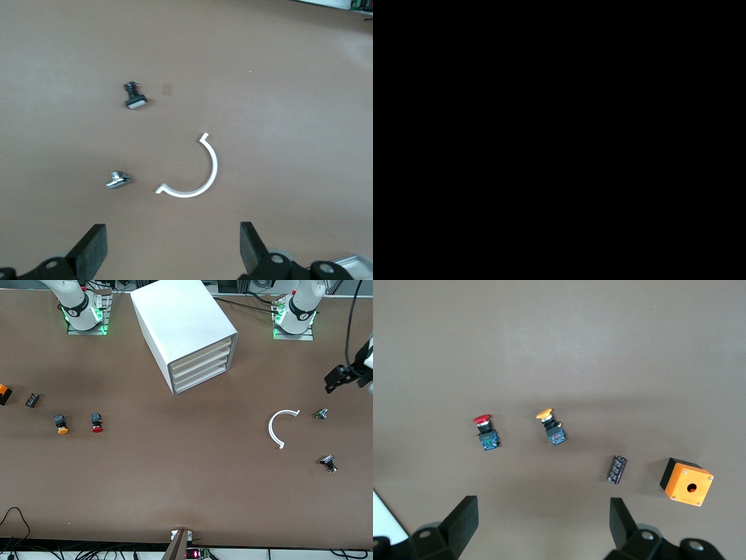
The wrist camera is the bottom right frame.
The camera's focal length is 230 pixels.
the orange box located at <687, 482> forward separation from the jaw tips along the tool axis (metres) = 0.308
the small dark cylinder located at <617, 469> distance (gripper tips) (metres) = 0.390
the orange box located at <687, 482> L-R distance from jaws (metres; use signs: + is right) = +0.288
